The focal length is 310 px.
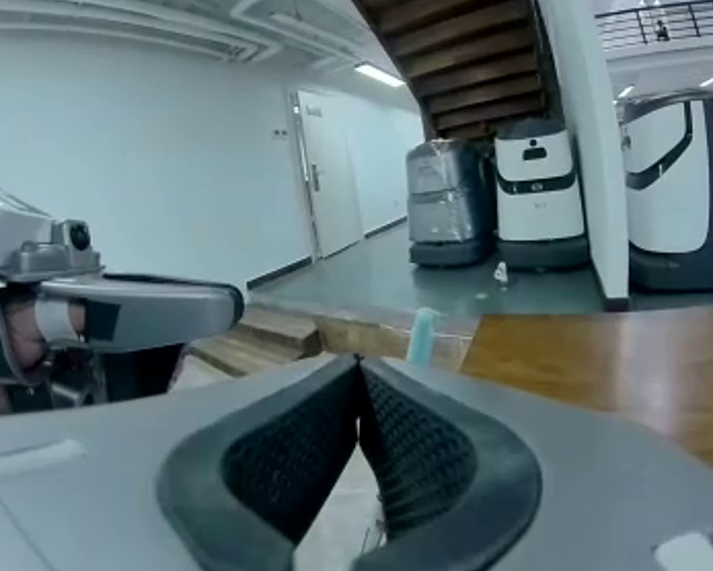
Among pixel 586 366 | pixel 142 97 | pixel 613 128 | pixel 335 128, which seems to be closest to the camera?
pixel 586 366

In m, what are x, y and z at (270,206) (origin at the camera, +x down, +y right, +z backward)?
(-0.765, -0.869, -2.964)

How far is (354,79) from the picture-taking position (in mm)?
3838

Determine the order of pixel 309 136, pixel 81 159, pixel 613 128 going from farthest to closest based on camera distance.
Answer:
pixel 309 136 > pixel 81 159 > pixel 613 128

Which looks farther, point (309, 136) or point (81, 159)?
point (309, 136)

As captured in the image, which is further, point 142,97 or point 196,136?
point 196,136

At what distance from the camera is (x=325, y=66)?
306.9cm

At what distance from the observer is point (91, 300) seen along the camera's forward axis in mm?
128

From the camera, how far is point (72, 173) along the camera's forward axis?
151.6cm

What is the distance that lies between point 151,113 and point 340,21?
6.469ft

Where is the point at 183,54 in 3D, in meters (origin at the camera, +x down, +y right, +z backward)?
(-1.831, -1.485, -1.913)

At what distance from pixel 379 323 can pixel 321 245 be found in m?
1.890

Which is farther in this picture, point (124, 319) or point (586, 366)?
point (586, 366)

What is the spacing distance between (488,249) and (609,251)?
4.076 feet

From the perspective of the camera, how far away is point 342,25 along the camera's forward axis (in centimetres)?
235.5

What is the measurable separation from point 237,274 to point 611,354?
8.909 ft

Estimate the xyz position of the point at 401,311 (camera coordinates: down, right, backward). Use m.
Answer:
(0.167, 0.285, -2.000)

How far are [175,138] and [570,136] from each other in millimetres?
3293

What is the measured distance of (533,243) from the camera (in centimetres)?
196.7

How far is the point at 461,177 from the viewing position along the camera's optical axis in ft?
7.532

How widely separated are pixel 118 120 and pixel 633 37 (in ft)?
27.340

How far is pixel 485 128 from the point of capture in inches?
108.82

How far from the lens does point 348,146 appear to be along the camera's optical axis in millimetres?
3821
